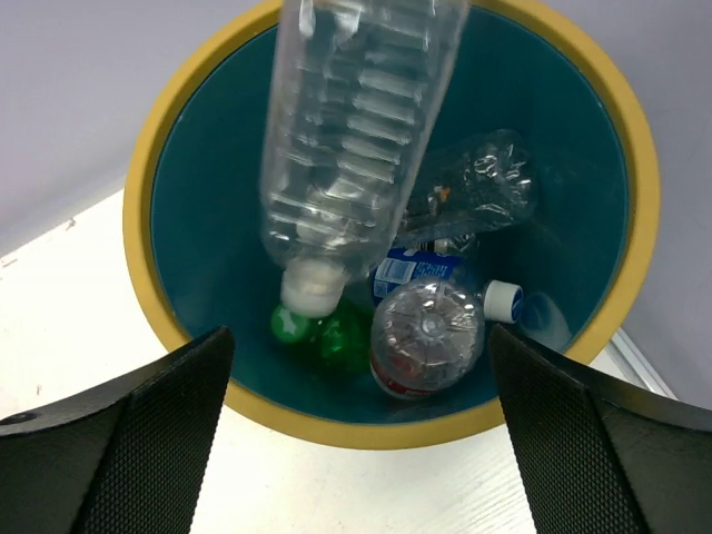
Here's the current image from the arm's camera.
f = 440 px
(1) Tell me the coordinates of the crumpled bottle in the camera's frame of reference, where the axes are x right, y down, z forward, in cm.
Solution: 7.8, -6.1, 29.5
